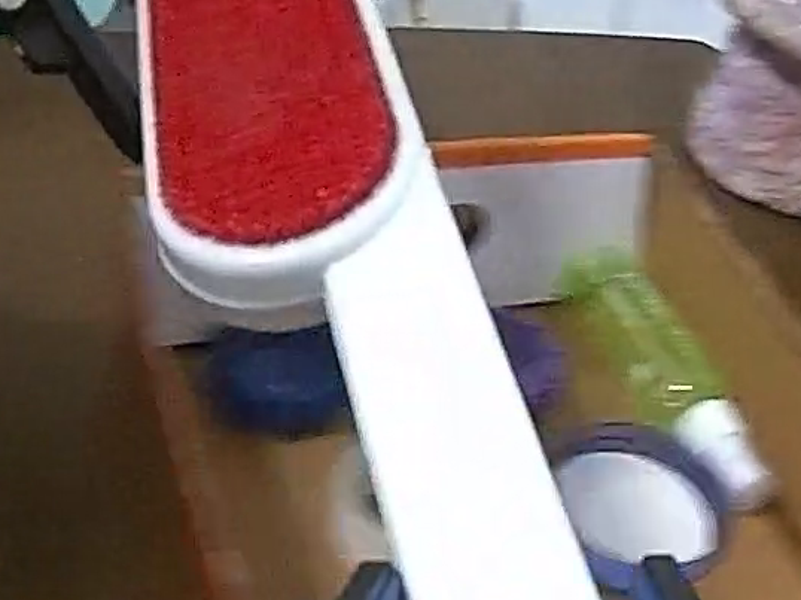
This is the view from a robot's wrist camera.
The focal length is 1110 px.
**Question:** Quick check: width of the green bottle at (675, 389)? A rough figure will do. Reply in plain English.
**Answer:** The span of the green bottle at (675, 389) from edge to edge is 4 cm.

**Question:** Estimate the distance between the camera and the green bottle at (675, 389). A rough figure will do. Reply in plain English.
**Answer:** Along the camera's viewing axis, the green bottle at (675, 389) is 43 cm out.

